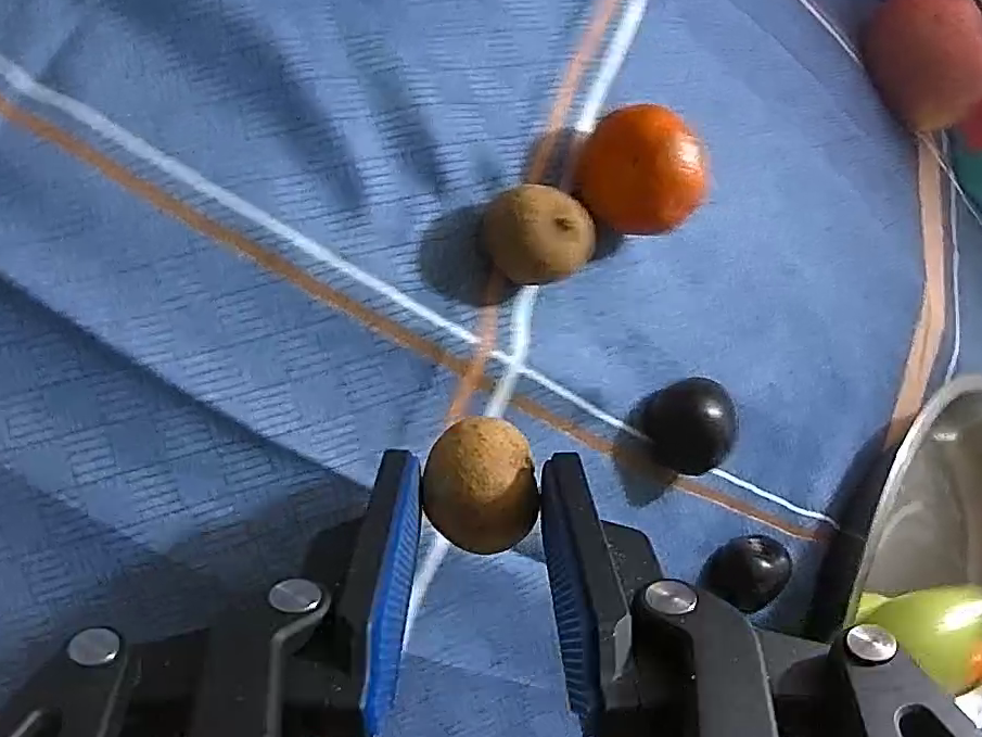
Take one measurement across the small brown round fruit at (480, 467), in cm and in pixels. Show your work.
True span ~ 2.7 cm
Opposite edges: (480, 416), (480, 555)
Span in the image = 555 - 416 = 139 px
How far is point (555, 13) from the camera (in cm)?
19.3
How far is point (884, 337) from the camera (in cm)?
24.7
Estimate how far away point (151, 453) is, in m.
0.127
